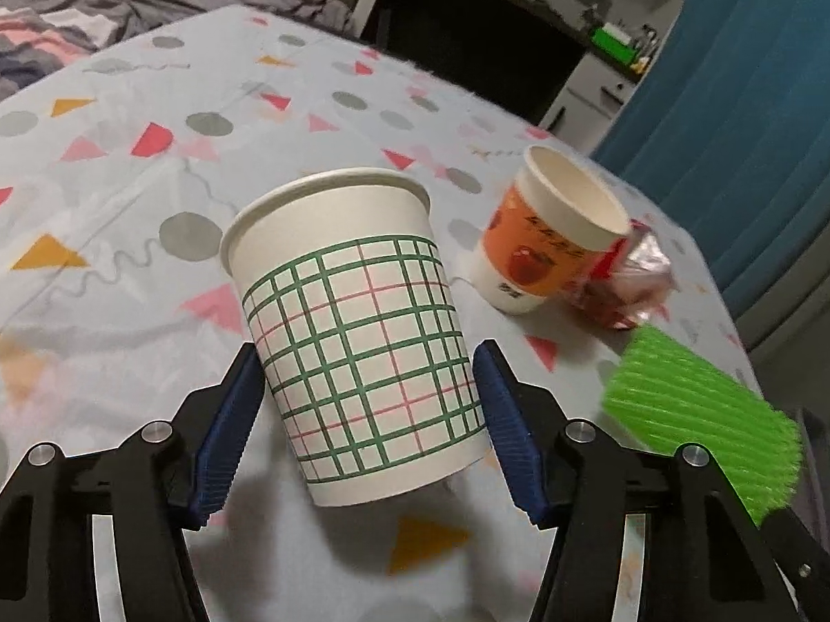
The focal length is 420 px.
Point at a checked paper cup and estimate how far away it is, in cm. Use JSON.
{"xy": [358, 338], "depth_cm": 9.3}
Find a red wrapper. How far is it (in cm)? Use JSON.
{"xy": [630, 285], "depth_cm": 23.3}
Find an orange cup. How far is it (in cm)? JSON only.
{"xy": [554, 240], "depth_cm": 19.4}
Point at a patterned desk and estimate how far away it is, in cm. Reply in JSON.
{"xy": [51, 305], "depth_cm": 13.1}
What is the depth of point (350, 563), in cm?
11.3
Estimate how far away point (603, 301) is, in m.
0.24
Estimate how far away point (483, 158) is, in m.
0.38
